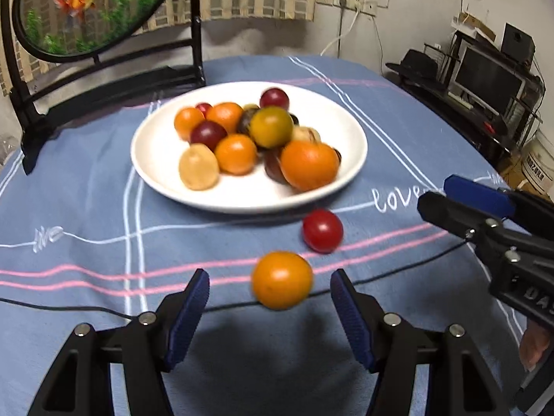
Q1. What does the pale round fruit at column 199, row 170 measure across?
A1. 0.035 metres

Q2. Depth-wise, which is further back, the white plate or the pale round fruit at column 199, row 170?
A2. the white plate

